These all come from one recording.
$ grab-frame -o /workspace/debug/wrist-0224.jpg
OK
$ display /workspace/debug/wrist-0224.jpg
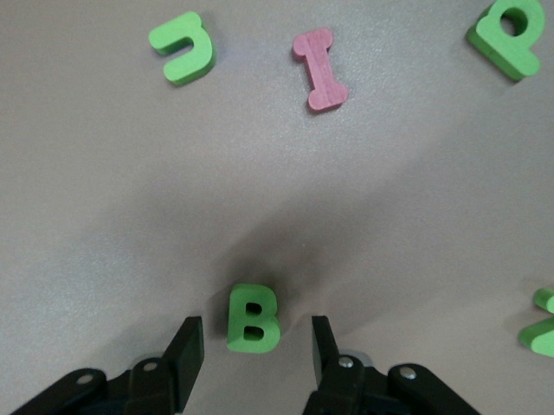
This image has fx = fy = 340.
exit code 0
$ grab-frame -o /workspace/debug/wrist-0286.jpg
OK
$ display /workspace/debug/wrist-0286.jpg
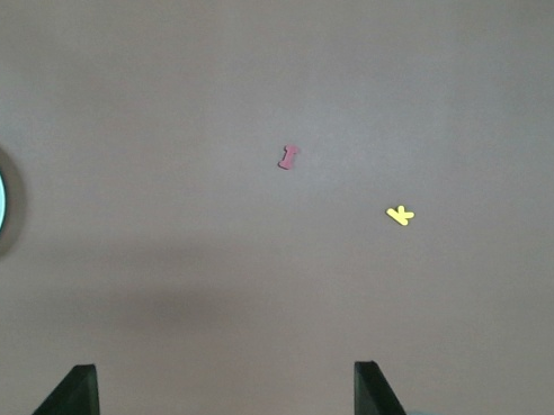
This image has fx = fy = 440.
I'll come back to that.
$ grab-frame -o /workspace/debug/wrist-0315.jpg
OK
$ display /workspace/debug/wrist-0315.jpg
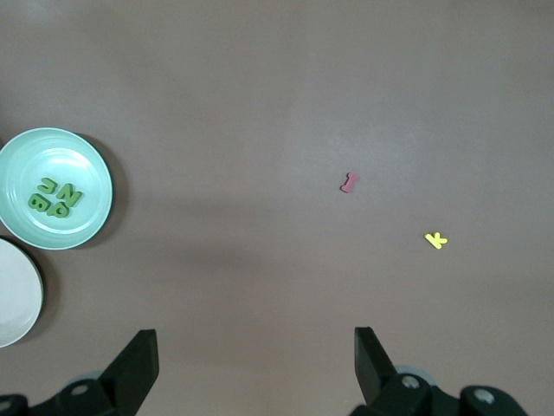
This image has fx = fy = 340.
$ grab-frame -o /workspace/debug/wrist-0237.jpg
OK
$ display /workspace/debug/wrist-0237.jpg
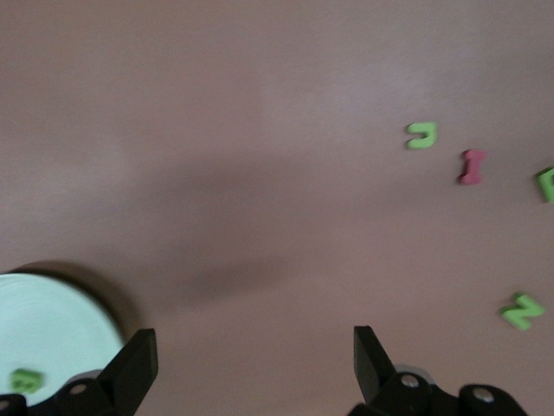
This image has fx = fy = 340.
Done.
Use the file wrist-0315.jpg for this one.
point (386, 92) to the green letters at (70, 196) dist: 55.4 centimetres.
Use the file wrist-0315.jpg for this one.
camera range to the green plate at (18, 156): 54.6 centimetres.
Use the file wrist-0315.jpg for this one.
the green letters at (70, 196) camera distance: 55.8 centimetres.
